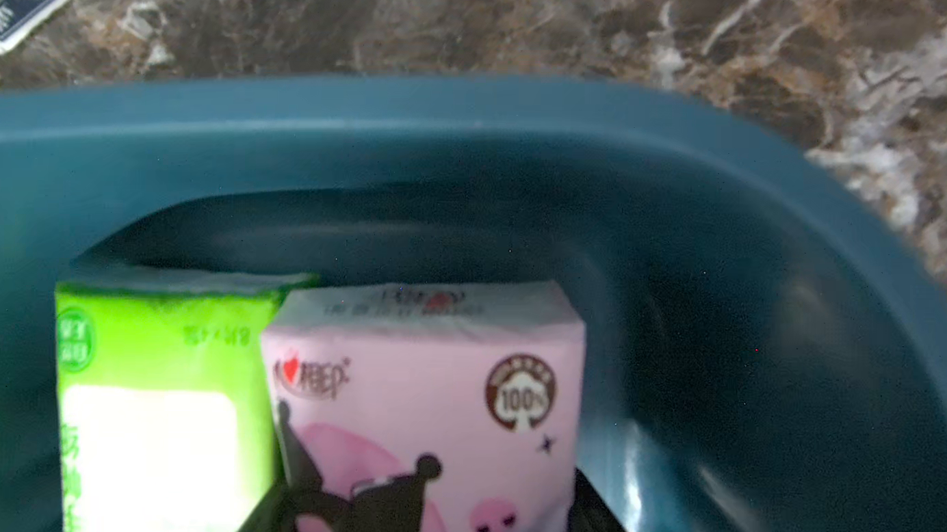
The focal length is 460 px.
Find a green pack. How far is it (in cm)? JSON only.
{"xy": [168, 437], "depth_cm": 9.1}
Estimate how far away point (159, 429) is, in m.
0.091
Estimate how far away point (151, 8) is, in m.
0.124
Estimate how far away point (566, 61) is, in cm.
11.4
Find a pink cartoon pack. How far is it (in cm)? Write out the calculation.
Pixel: (424, 381)
Endpoints: (282, 450), (574, 450)
Span in pixels = 574 - 282 = 292 px
True span ≈ 4.7 cm
Depth = focal length × true span / span in pixels = 460 × 4.7 / 292 = 7.4 cm
